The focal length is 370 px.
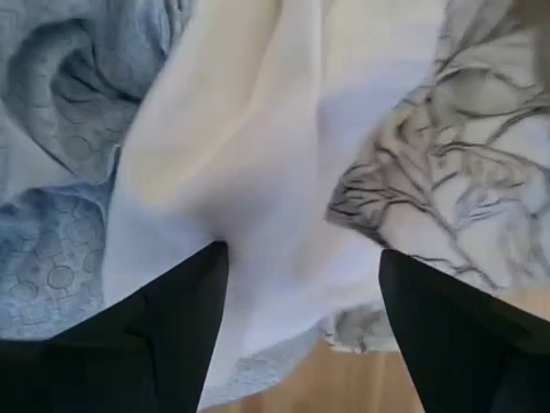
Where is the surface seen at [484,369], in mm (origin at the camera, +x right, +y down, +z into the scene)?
(35, 28, 63)

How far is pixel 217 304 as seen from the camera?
0.091m

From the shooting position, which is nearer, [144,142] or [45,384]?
[45,384]

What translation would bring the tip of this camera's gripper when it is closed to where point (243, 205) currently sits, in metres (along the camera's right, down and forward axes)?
(-0.018, -0.019, -0.002)

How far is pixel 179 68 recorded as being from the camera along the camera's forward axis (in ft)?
0.328

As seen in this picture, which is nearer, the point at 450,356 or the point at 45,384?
the point at 45,384

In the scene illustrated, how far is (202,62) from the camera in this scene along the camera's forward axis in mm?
100

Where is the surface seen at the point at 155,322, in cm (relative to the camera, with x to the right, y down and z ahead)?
(-2.0, 2.0, 6.3)

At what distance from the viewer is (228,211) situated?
4.25 inches

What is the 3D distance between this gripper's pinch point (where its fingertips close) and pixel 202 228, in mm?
33

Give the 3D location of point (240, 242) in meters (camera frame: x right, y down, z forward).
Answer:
(-0.011, 0.011, 0.113)

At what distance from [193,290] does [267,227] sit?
4.1 cm

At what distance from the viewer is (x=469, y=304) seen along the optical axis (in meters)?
0.070

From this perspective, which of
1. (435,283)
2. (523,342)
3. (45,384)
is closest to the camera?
(45,384)

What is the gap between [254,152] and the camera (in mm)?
104

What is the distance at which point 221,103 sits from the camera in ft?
0.340

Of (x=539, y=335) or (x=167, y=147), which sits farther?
(x=167, y=147)

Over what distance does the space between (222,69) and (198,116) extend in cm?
1.4

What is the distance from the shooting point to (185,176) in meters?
0.104

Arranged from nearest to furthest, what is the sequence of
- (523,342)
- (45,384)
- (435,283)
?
(45,384) → (523,342) → (435,283)

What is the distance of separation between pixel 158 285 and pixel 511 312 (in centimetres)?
6.9

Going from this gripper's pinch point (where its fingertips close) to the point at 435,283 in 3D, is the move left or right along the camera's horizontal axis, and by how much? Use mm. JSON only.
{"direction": "right", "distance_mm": 25}

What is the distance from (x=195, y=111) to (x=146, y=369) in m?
0.070

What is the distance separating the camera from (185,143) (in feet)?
0.341

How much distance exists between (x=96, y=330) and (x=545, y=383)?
0.067 m
